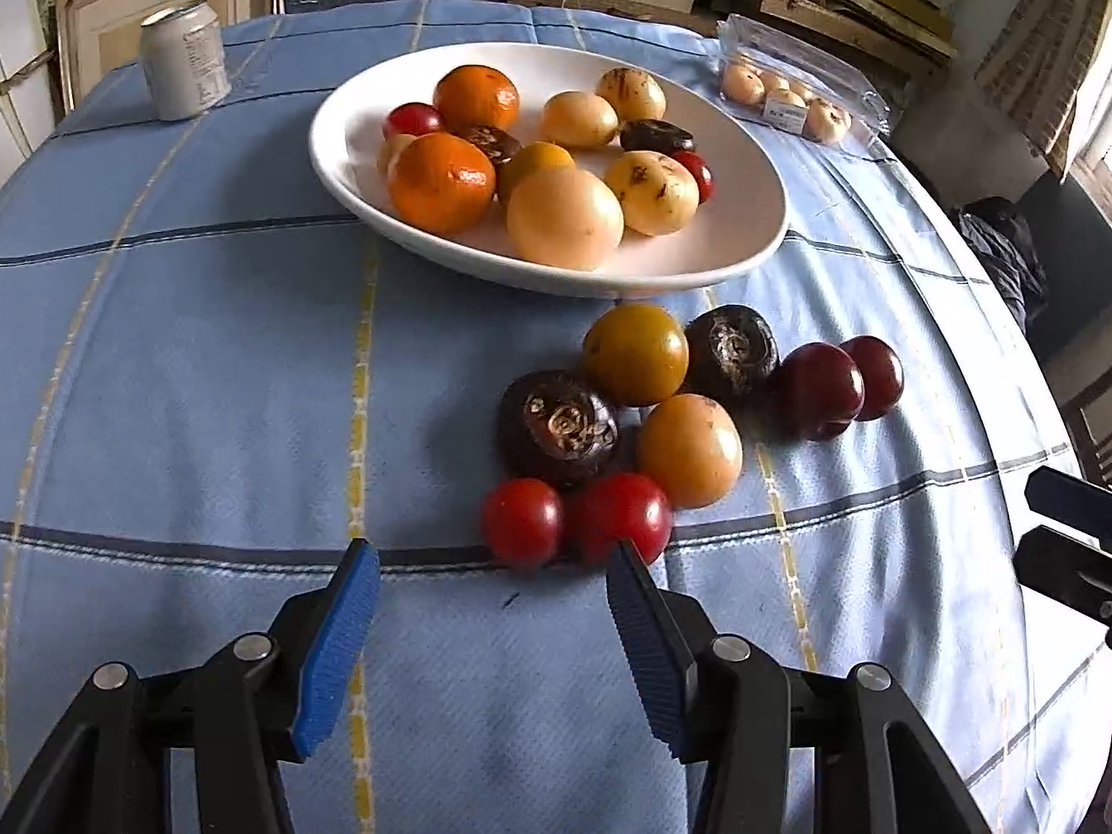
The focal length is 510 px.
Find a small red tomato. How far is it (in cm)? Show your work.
Pixel: (522, 515)
Edge pixels: (523, 478), (523, 566)
Size in pixels = 566 - 478 = 88 px
Actual size: about 2.7 cm
Depth = focal length * actual size / size in pixels = 510 * 2.7 / 88 = 15.6 cm
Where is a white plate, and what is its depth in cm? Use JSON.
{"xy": [738, 228], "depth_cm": 22.5}
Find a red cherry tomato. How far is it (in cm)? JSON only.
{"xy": [416, 119], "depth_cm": 22.7}
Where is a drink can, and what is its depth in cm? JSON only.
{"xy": [181, 48], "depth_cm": 23.1}
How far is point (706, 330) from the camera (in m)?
0.188
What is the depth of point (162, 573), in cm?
14.3
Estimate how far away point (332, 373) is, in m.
0.186
